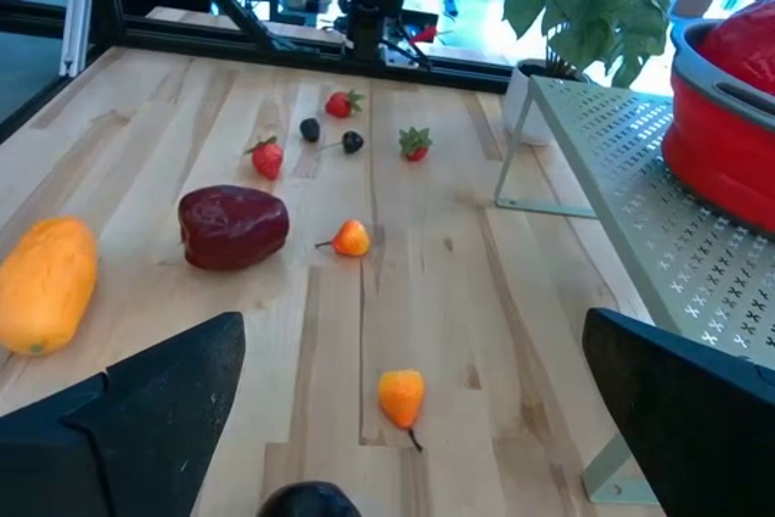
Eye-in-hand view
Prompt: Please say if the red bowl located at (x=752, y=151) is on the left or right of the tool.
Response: From what I can see, right.

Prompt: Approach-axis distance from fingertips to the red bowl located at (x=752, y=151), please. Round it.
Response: 14 cm or so.

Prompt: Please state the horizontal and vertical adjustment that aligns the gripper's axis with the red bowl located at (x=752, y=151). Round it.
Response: Go 18 cm to the right and 2 cm up.

